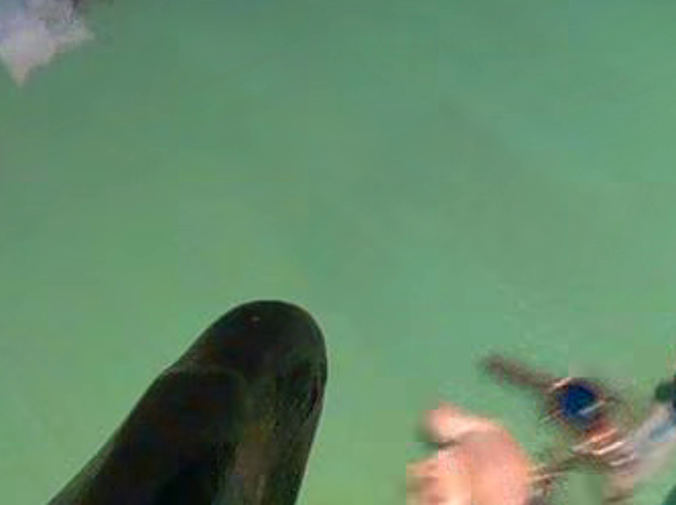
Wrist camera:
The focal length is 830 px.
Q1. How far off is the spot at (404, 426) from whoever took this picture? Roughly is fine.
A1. Around 11 inches.

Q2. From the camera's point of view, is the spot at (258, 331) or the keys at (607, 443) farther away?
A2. The keys at (607, 443).

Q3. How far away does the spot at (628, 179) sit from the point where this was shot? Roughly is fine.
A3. Around 14 inches.

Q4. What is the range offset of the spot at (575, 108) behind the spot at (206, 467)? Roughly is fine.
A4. Around 13 inches.

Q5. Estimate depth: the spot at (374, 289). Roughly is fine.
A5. Around 13 inches.

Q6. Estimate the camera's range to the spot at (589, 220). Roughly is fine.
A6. Around 13 inches.

